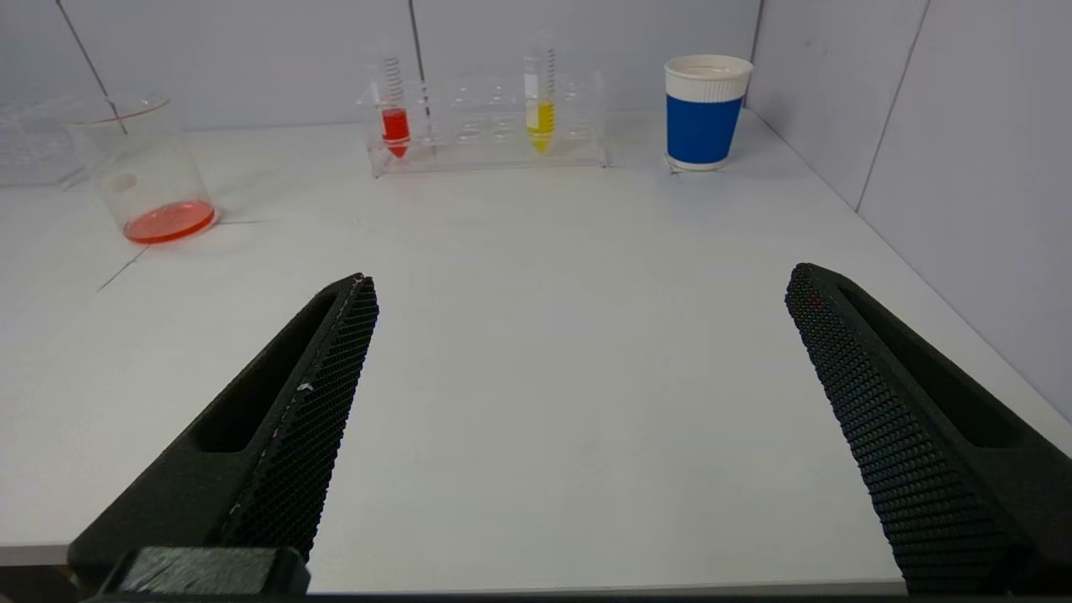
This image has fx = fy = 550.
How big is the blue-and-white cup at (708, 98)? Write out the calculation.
True size ~ 11.0 cm
Edge pixels: (708, 55), (708, 169)
Apparent size = 169 - 55 = 114 px
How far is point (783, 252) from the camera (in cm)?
40.8
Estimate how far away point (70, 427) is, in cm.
29.6
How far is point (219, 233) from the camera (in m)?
0.471
